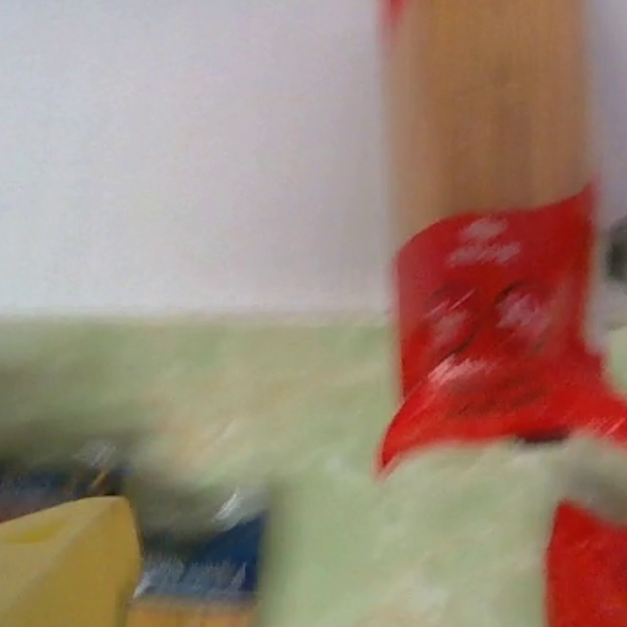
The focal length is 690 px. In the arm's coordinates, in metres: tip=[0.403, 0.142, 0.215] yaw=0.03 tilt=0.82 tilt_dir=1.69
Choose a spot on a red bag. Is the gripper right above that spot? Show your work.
Red bag: at (603, 626)
Spot straight below the gripper: (441, 529)
Offset right in the image ≈ 0.055 m
Offset up in the image ≈ -0.033 m
Image right, in the arm's axes = (cos(yaw), sin(yaw)) = (cos(0.03), sin(0.03)) = (1.000, 0.030)
Image up, in the arm's axes = (-sin(yaw), cos(yaw)) = (-0.030, 1.000)
Move = offset right × image right + offset up × image up = 0.055 × (1.000, 0.030) + (-0.033) × (-0.030, 1.000) = (0.056, -0.031) m
Target = tip + move = (0.403, 0.142) + (0.056, -0.031) = (0.459, 0.111) m
Length of the move = √(0.056² + (-0.031)²) = 0.064 m
Lined up (within 0.02 m)? 0.064 ≥ 0.02, so no
